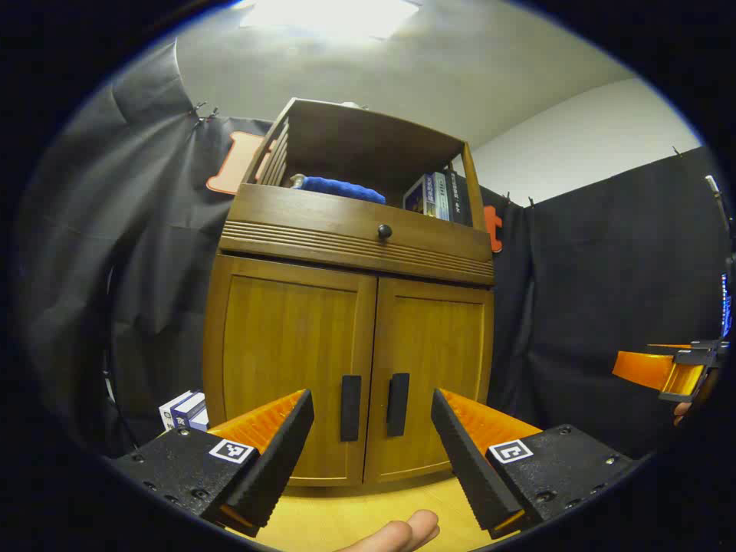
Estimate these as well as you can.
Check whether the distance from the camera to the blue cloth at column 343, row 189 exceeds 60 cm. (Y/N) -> N
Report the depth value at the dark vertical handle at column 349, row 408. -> 32.9 cm
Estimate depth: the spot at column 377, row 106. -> 171.4 cm
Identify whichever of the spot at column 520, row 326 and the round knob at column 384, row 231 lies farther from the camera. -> the spot at column 520, row 326
